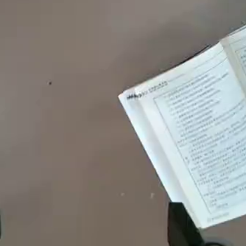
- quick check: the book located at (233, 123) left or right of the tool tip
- right
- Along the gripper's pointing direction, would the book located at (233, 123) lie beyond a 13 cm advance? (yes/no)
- yes
